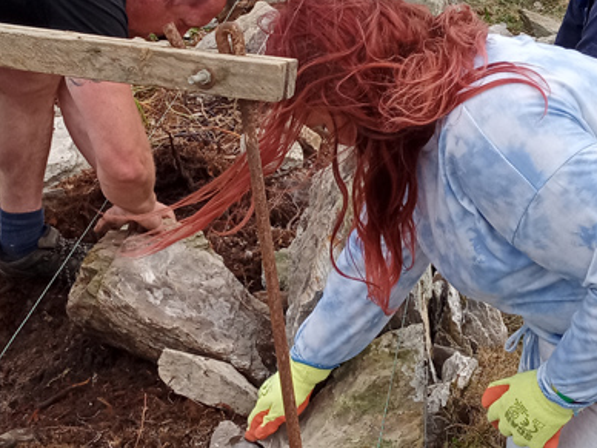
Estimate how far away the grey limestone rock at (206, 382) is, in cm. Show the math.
Opposite edges: (157, 366), (256, 395)
Physical size: about 31.8 cm
Apparent size = sqrt((256 - 157)^2 + (395 - 366)^2) = 103 px
Focal length: about 1040 px
Distance = focal length * physical size / apparent size = 1040 * 31.8 / 103 = 321.1 cm
